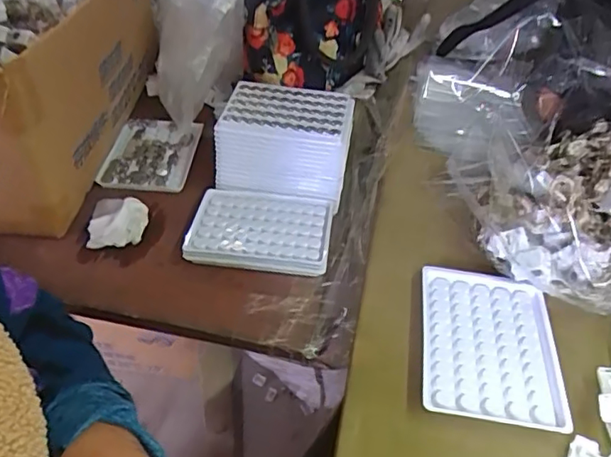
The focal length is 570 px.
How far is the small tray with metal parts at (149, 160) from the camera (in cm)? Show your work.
Endpoints: (96, 183), (203, 124)
Physical size ≈ 13.7 cm
Apparent size = √((203 - 96)² + (183 - 124)²) = 122 px
Distance from the camera = focal length · physical size / apparent size = 570 · 13.7 / 122 = 64.0 cm
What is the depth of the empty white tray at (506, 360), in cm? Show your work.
Endpoints: (496, 276), (497, 422)
Physical size ≈ 10.7 cm
Apparent size = √((497 - 496)² + (422 - 276)²) = 146 px
Distance from the camera = focal length · physical size / apparent size = 570 · 10.7 / 146 = 41.8 cm
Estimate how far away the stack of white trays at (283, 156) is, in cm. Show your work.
Endpoints: (213, 129), (348, 152)
Physical size ≈ 14.0 cm
Apparent size = √((348 - 213)² + (152 - 129)²) = 137 px
Distance from the camera = focal length · physical size / apparent size = 570 · 14.0 / 137 = 58.2 cm
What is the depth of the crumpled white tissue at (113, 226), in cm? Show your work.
Endpoints: (89, 222), (148, 222)
Physical size ≈ 5.7 cm
Apparent size = 148 - 89 = 59 px
Distance from the camera = focal length · physical size / apparent size = 570 · 5.7 / 59 = 55.1 cm
